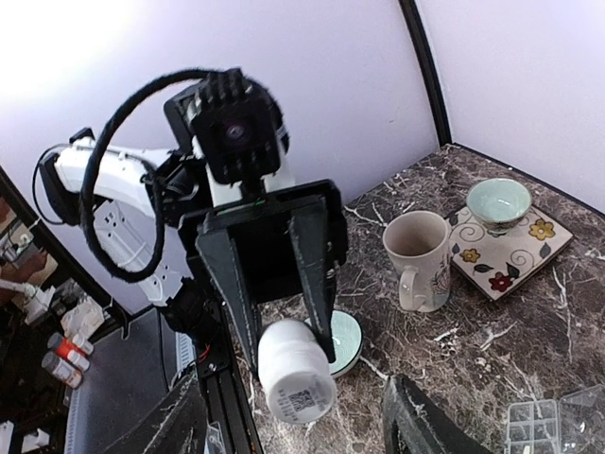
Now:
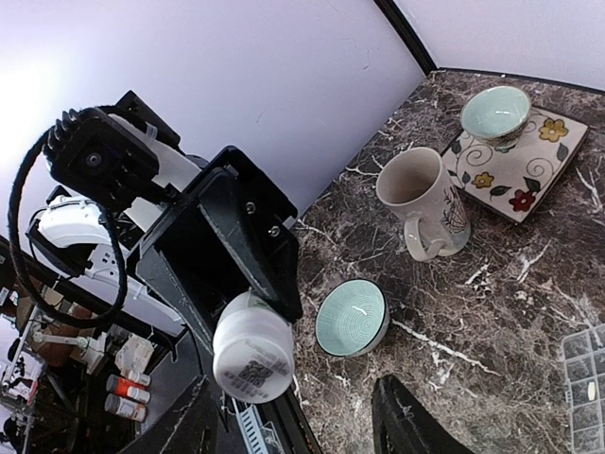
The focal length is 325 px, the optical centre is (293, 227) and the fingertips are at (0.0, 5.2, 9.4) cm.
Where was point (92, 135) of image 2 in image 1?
[251, 114]
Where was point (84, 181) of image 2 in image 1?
[214, 145]
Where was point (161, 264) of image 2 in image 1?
[228, 252]
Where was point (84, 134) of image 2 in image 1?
[246, 109]
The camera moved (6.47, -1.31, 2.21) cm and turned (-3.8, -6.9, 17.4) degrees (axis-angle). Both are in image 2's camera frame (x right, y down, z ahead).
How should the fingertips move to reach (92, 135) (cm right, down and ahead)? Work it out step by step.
Match in image 1: (251, 114)
Lens distortion: too large to triangulate
Depth by eye ≈ 11.4 cm
Right of the camera ≈ -8.4 cm
Down from the camera ≈ -3.8 cm
From the fingertips = (right, down, depth) − fingertips = (-8.4, -3.8, 11.4) − (0.0, 5.2, 9.4) = (-8.4, -9.0, 2.0) cm
Is that point where the fingertips would close? no
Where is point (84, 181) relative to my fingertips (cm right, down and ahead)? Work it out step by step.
Match in image 1: (214, 145)
Lens distortion: too large to triangulate
Depth by eye ≈ 12.3 cm
Right of the camera ≈ -9.3 cm
Down from the camera ≈ -2.1 cm
From the fingertips = (right, down, depth) − fingertips = (-9.3, -2.1, 12.3) − (0.0, 5.2, 9.4) = (-9.3, -7.3, 2.9) cm
Is that point where the fingertips would close? no
